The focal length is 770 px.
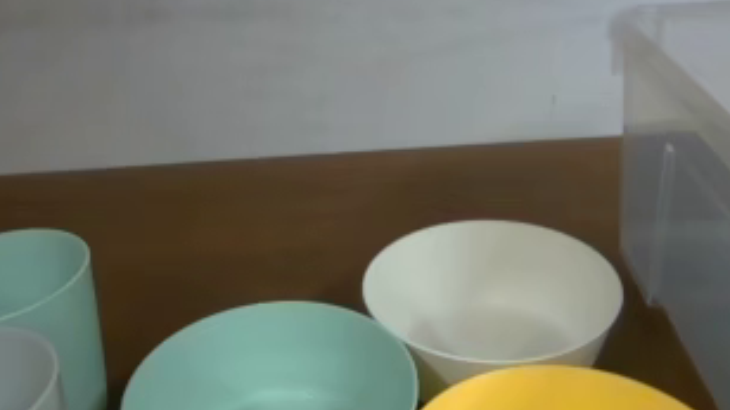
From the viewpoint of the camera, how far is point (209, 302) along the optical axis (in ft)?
1.465

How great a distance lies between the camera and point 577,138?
0.625 m

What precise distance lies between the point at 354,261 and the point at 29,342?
9.07 inches

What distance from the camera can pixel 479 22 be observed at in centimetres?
58.7

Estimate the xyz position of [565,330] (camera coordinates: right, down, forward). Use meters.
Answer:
(0.101, 0.064, 0.389)

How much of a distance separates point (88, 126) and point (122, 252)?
160mm

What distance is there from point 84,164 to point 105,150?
0.077 ft

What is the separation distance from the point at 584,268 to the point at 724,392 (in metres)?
0.086

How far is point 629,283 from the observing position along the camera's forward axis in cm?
43.7

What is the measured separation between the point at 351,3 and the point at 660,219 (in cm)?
29.7

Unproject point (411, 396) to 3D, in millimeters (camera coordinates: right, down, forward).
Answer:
(18, 77, 305)

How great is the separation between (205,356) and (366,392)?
0.074m

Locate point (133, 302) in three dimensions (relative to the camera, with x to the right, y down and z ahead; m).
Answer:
(-0.138, 0.058, 0.451)

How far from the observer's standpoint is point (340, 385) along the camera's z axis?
353mm

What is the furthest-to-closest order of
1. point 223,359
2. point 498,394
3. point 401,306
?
point 401,306 → point 223,359 → point 498,394

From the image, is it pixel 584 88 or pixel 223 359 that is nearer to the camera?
pixel 223 359

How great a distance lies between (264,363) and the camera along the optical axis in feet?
1.174

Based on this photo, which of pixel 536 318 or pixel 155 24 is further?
pixel 155 24

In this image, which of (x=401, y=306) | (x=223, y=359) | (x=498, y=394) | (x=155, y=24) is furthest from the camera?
(x=155, y=24)

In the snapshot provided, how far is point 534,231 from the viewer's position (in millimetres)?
406

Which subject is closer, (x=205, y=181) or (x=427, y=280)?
(x=427, y=280)

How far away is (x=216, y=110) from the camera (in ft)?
2.015

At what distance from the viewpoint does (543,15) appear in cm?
58.5
